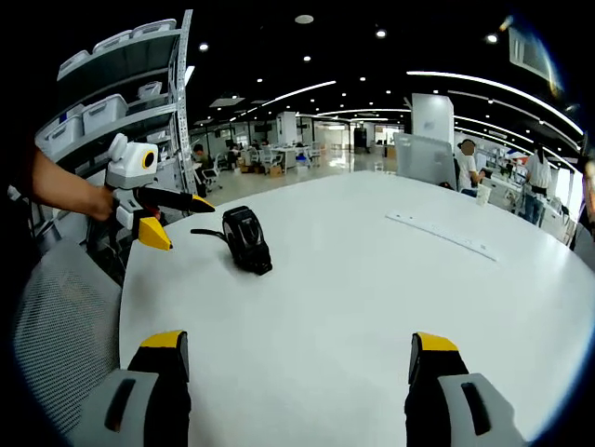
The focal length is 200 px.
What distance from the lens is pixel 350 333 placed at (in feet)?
0.594

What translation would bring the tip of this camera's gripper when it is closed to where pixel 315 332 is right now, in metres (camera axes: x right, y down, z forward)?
(0.013, 0.036, 0.062)

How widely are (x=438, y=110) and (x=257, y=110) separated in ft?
16.517

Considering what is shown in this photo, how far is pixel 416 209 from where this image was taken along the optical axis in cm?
47.9

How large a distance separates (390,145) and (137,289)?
5.868 metres

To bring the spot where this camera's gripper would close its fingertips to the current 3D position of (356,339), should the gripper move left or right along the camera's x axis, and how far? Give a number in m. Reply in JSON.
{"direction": "right", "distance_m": 0.053}

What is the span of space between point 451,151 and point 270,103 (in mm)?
5569

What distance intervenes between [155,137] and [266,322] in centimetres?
227.0

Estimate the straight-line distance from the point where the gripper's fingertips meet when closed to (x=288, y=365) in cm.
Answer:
6.4

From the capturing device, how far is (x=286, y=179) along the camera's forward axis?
4.107 metres

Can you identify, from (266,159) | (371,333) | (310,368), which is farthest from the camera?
(266,159)

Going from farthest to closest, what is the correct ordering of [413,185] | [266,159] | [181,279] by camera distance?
[266,159]
[413,185]
[181,279]

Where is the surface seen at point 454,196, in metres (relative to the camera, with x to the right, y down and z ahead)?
(0.620, -0.166, 0.598)

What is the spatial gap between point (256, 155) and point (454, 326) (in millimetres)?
5577

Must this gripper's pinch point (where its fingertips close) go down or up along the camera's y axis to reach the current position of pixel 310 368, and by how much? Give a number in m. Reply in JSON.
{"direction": "down", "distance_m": 0.056}

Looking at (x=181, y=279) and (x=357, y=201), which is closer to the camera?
(x=181, y=279)

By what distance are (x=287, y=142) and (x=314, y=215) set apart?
534.4 centimetres

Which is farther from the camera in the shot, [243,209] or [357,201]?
[357,201]

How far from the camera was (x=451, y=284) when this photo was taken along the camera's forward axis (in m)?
0.218

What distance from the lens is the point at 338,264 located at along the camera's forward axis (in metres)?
0.287

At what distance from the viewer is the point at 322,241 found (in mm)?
350

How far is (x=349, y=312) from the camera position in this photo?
207 millimetres

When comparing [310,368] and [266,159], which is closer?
[310,368]

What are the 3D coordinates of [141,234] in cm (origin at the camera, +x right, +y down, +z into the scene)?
(-16.9, -0.4, 16.1)

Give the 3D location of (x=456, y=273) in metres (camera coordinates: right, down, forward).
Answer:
(0.250, 0.055, 0.236)

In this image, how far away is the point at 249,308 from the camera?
221 millimetres

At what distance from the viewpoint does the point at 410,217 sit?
0.429 meters
